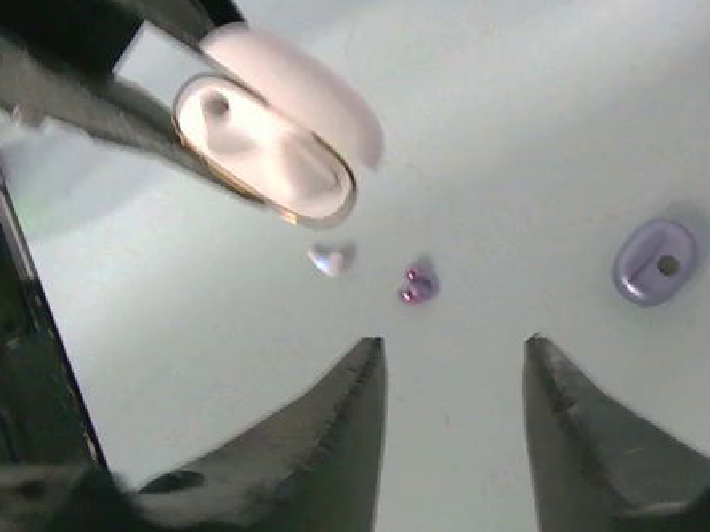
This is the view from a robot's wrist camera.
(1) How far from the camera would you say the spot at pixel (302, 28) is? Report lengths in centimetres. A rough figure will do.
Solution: 58 cm
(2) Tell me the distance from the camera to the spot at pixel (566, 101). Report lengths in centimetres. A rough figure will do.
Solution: 51 cm
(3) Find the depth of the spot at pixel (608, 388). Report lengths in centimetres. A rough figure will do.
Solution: 46 cm
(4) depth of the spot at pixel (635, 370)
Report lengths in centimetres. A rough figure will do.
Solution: 46 cm
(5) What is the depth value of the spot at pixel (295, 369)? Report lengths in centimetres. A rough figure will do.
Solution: 52 cm
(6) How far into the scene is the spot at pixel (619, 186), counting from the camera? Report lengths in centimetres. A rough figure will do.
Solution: 49 cm
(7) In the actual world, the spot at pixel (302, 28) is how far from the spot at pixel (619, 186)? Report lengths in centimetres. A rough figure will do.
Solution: 29 cm
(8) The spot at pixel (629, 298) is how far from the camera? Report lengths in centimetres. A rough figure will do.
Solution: 46 cm
